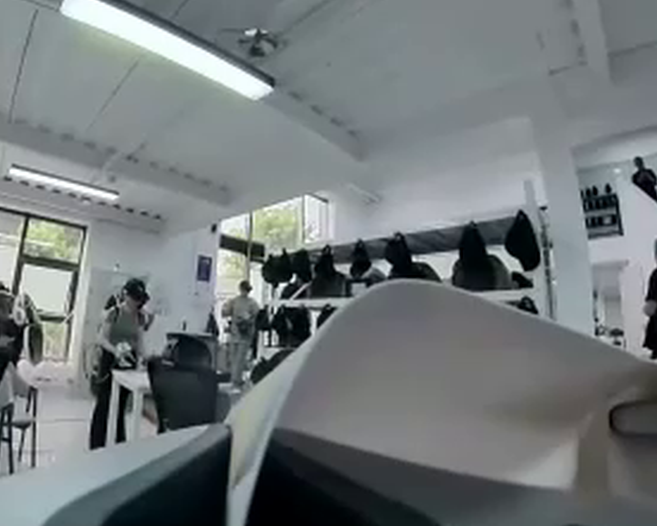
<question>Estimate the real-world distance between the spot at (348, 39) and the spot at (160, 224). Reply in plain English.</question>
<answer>Roughly 3.77 m in a straight line.</answer>
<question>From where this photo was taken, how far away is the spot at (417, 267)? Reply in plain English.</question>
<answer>It's 2.23 m away.</answer>
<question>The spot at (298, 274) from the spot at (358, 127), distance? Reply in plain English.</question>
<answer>approx 1.33 m</answer>
